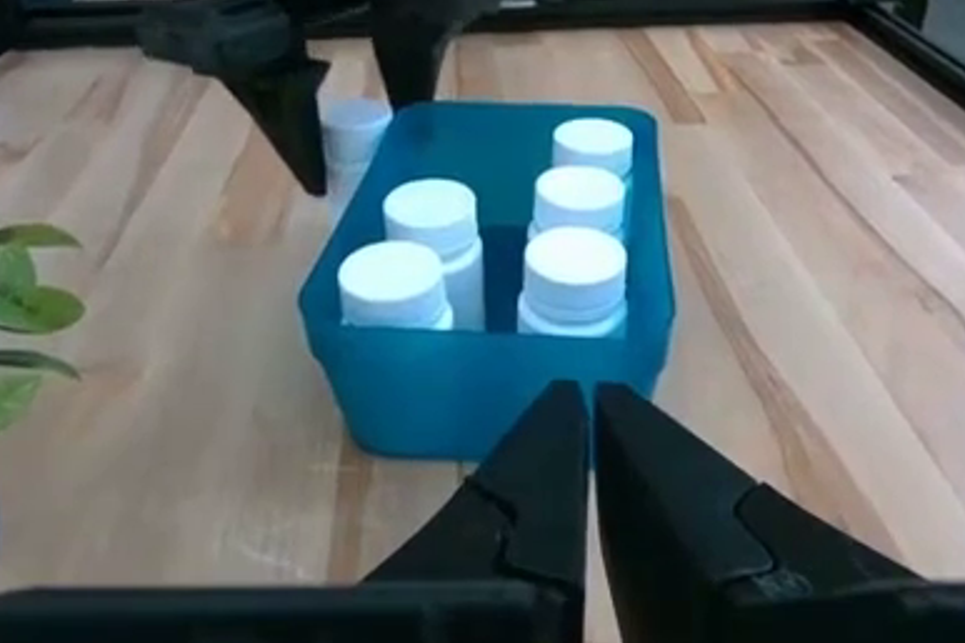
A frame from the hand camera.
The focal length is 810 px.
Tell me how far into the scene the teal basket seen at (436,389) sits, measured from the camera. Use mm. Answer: 274 mm or so.
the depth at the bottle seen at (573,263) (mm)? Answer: Somewhere near 280 mm.
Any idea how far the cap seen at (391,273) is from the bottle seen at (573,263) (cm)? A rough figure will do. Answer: Around 6 cm.
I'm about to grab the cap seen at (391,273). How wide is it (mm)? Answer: Just about 35 mm.
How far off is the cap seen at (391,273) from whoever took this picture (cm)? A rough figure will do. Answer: It's 28 cm away.
